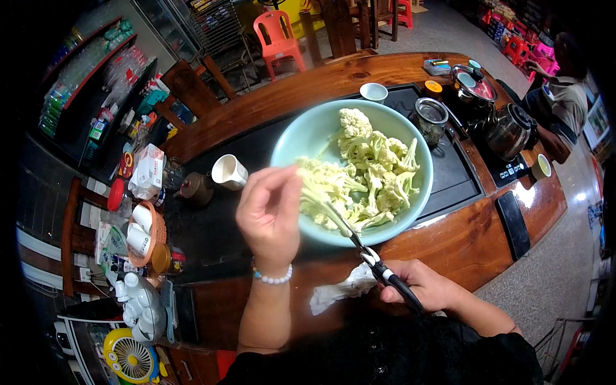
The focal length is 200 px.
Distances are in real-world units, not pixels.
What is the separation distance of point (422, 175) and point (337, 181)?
165 millimetres

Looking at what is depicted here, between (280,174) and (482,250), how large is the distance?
0.45 m

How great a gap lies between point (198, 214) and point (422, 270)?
22.23 inches

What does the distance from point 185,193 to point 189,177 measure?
4.5 cm

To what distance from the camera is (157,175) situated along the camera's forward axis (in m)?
0.43

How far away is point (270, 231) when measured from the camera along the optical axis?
209 mm

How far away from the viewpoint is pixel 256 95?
592 mm

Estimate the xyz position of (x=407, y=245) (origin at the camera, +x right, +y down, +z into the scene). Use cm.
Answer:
(17.6, 8.3, 35.9)

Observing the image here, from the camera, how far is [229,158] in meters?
0.47

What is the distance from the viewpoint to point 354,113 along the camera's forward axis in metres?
0.39

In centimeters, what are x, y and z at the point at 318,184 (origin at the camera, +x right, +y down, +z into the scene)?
(0.1, -3.8, 38.2)

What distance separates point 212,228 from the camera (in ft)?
1.58

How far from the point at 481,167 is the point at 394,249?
334 millimetres

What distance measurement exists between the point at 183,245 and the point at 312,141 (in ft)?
1.57

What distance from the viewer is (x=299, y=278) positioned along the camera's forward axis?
0.38 meters

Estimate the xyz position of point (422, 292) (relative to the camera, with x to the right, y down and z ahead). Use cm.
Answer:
(13.0, 11.1, 20.4)

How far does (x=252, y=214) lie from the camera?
0.20 metres

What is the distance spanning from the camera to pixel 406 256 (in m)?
0.35
